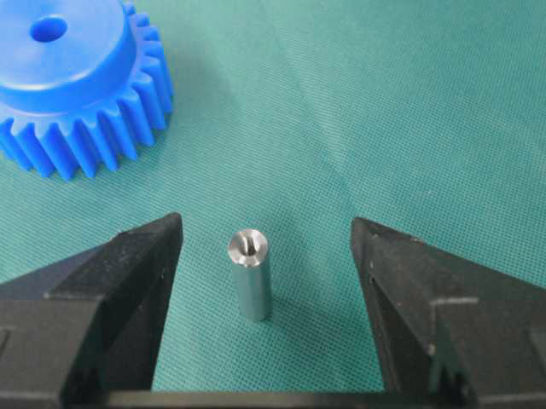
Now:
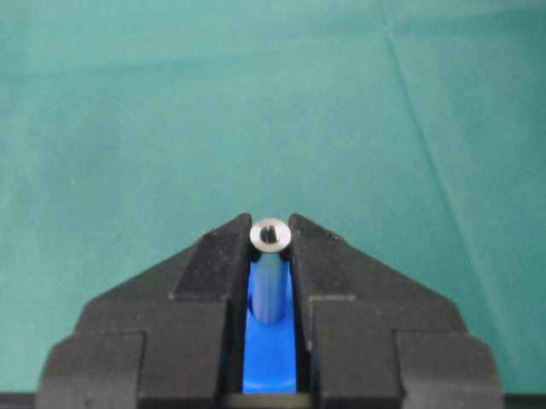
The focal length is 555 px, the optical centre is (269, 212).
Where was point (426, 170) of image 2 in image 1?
out of view
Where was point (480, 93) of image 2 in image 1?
out of view
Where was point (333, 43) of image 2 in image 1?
out of view
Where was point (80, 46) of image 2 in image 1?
out of view
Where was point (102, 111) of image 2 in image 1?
out of view
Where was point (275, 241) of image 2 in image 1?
moved
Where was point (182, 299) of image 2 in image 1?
on the gripper
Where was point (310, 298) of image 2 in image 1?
on the gripper
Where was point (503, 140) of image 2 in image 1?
out of view
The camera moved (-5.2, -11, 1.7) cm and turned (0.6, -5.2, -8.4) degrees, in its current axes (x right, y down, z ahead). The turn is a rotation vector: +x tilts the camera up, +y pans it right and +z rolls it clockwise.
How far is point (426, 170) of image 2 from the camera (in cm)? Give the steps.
In image 1: out of view, so can't triangulate
Depth ~ 27.8 cm
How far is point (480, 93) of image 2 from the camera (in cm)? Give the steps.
In image 1: out of view, so can't triangulate
Depth ~ 30.3 cm
